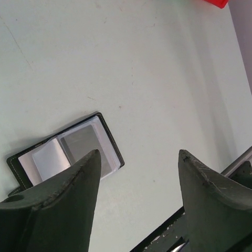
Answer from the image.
- At what distance from the camera does the spot at (199, 99) appear, in cm?
= 56.1
- Along the camera's optical axis, how much farther is the spot at (236, 147) than the holder at (84, 143), in cm?
= 28.2
- Nearer to camera: the spot at (234, 30), or the spot at (169, 80)?
= spot at (169, 80)
- please estimate depth for the spot at (130, 59)
(in cm)
= 44.7
- If I'm looking through this camera, how far away is the spot at (80, 35), in cm?
= 38.9
- The spot at (107, 81) is how far from the camera, in cm?
= 41.0
- How far do you reckon the spot at (199, 99) is from the holder at (84, 143), in cm?
= 33.5
